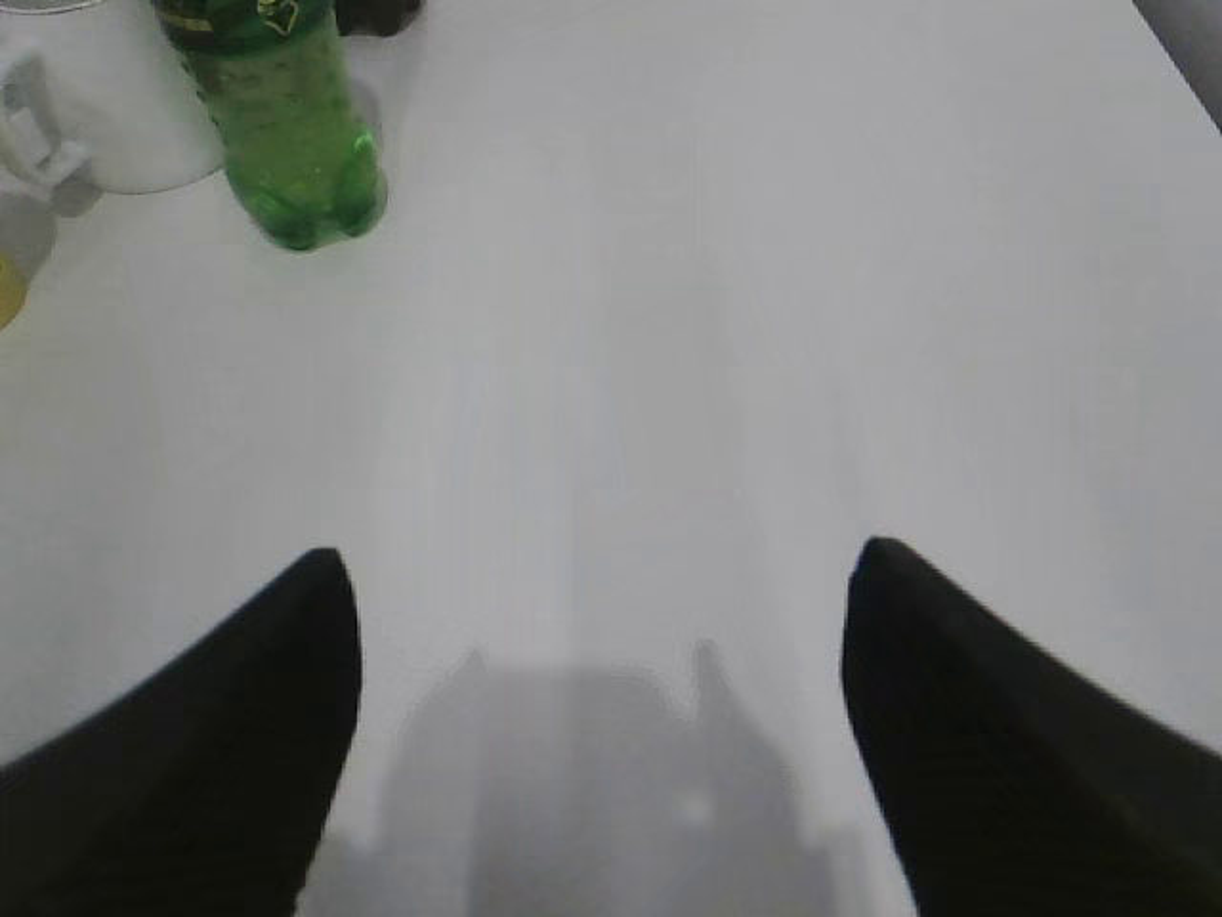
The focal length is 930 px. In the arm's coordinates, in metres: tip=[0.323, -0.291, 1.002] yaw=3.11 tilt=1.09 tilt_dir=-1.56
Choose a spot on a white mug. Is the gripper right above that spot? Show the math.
White mug: at (86, 106)
Spot straight below the gripper: (639, 900)
Gap right in the image ~ -0.197 m
Gap up in the image ~ 0.263 m
Image right, in the arm's axes = (cos(yaw), sin(yaw)) = (cos(3.11), sin(3.11)) = (-1.000, 0.032)
Image up, in the arm's axes = (-sin(yaw), cos(yaw)) = (-0.032, -1.000)
Move = gap right * image right + gap up * image up = -0.197 * (-1.000, 0.032) + 0.263 * (-0.032, -1.000) = (0.189, -0.269) m
Goal = tip + move = (0.323, -0.291) + (0.189, -0.269) = (0.512, -0.560) m
Distance to move = sqrt(0.189**2 + (-0.269)**2) = 0.329 m
Lined up (within 0.02 m)? 0.329 >= 0.02, so no
